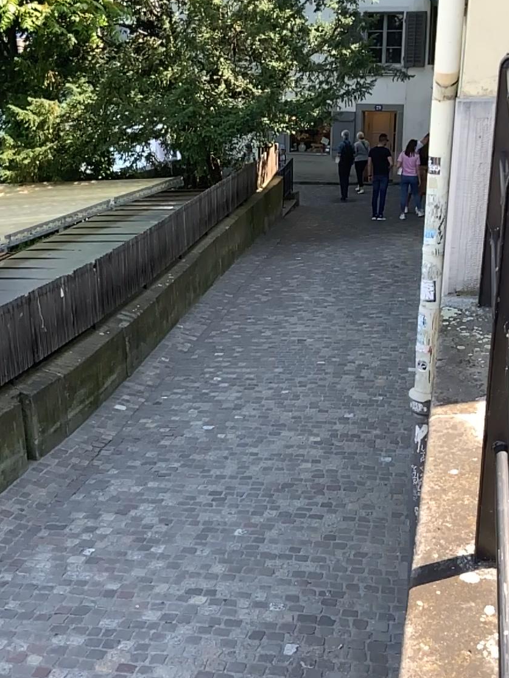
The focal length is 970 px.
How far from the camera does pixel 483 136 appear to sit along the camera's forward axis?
12.6 ft

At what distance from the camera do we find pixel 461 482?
267cm

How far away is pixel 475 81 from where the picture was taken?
382 centimetres

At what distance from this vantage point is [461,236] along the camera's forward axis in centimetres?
394

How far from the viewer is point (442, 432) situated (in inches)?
115

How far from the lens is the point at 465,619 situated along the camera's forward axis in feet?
7.02

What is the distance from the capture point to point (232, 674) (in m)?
4.70
